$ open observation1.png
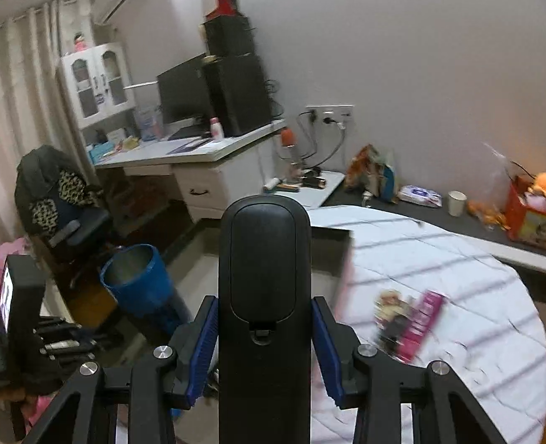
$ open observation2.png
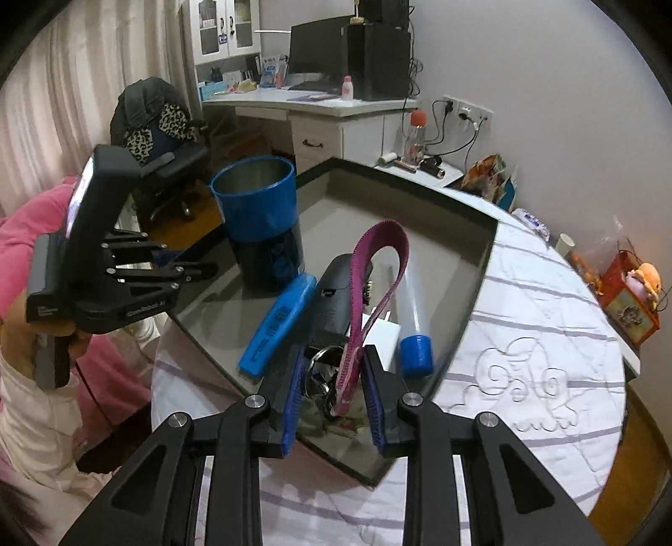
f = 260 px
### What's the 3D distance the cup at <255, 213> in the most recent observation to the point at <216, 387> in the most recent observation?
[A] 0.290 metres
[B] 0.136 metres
B

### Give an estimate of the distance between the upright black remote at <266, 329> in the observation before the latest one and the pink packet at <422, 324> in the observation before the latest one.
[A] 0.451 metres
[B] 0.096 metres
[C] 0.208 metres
C

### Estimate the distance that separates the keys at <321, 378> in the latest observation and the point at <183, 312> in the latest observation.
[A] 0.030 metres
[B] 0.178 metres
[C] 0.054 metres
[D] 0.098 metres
B

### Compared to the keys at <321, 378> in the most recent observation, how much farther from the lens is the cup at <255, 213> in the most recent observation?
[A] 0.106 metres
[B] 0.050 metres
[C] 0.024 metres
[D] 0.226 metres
B

